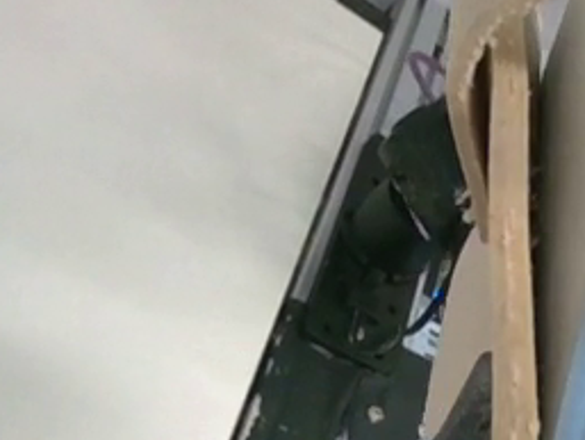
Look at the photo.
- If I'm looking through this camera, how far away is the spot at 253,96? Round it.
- The depth is 75 cm.
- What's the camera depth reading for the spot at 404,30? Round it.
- 87 cm, roughly.
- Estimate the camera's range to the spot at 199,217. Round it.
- It's about 67 cm away.
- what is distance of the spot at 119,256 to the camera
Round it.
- That's 63 cm.
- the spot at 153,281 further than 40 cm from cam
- Yes.
